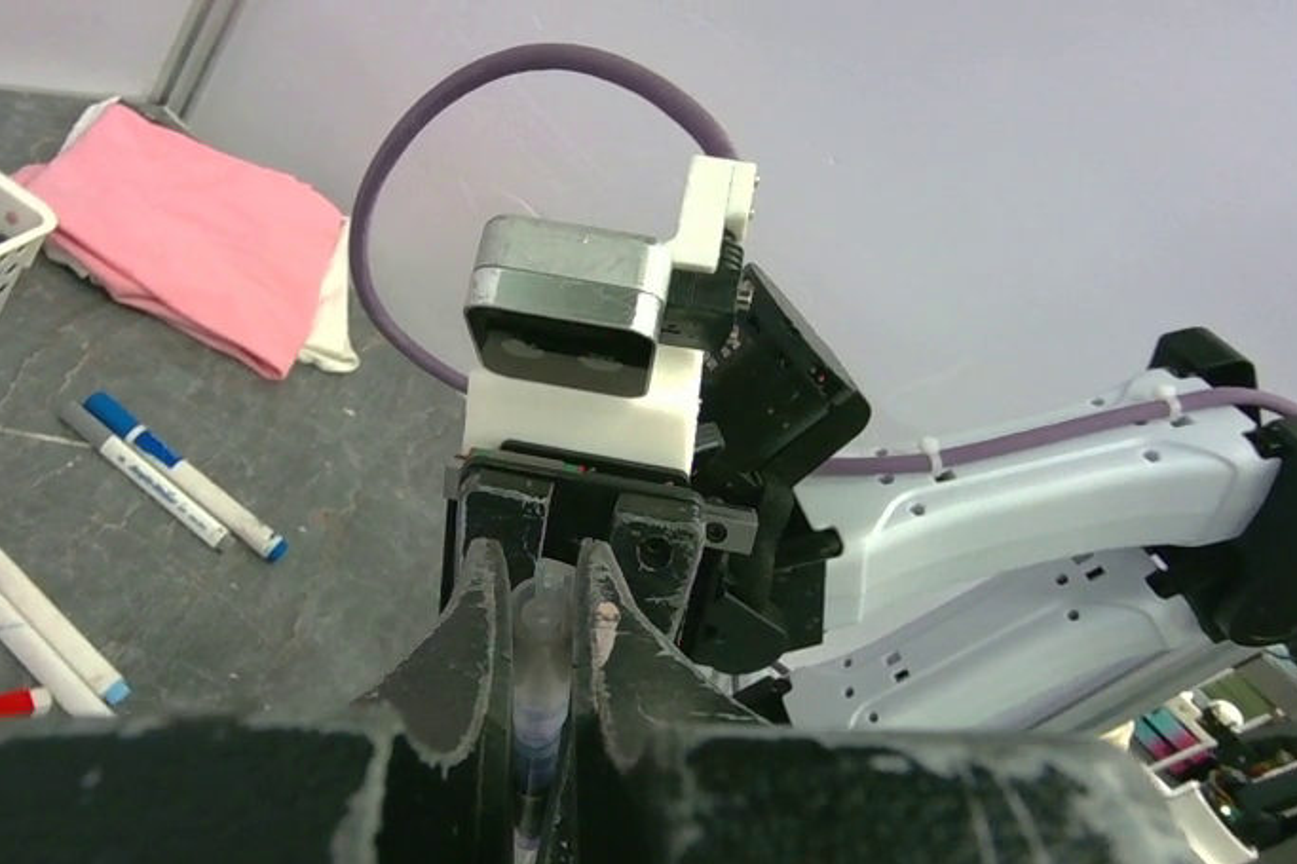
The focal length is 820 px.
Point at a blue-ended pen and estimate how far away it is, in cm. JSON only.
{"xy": [236, 517], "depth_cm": 48.3}
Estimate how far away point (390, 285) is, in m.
0.811
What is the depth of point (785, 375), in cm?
25.6
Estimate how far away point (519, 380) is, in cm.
20.7
